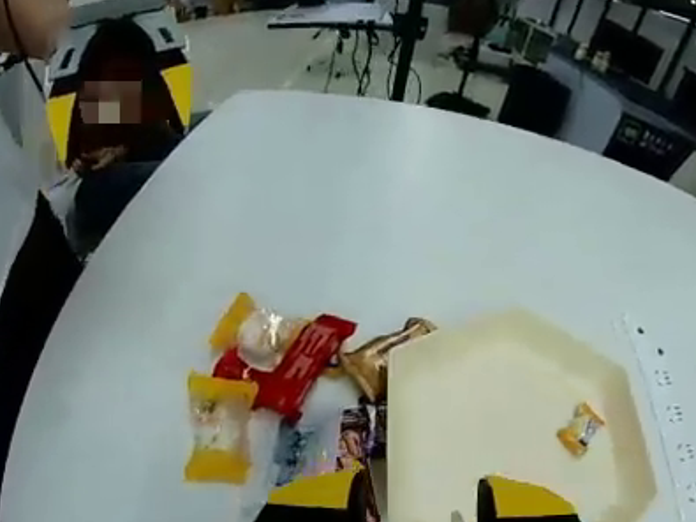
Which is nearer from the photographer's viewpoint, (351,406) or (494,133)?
(351,406)

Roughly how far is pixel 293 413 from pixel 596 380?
0.24 m

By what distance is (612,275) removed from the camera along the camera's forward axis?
1.197 feet

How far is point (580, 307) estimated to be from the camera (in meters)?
0.32

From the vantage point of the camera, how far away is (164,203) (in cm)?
39.9

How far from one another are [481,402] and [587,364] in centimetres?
10.1

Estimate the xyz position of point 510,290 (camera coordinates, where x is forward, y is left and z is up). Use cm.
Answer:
(33.4, -15.6, -2.6)

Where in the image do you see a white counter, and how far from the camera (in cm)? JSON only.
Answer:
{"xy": [413, 237], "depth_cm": 37.7}

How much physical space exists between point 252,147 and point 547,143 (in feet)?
1.74

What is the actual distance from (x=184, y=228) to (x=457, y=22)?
14.641 feet

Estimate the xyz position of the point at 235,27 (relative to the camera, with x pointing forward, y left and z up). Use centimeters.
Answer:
(400.6, 159.3, 303.3)

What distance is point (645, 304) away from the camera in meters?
0.34

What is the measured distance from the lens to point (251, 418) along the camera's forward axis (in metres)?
0.23

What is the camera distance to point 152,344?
0.881 feet

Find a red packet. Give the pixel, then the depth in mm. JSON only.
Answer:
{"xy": [293, 369], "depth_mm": 238}

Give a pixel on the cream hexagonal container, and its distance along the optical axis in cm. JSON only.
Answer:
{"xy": [510, 431], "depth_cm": 22.7}

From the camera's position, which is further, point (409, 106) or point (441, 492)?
point (409, 106)

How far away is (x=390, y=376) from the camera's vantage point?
8.83 inches

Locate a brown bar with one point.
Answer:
(386, 350)

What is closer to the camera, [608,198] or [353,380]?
[353,380]

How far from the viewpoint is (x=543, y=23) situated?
12.018 ft
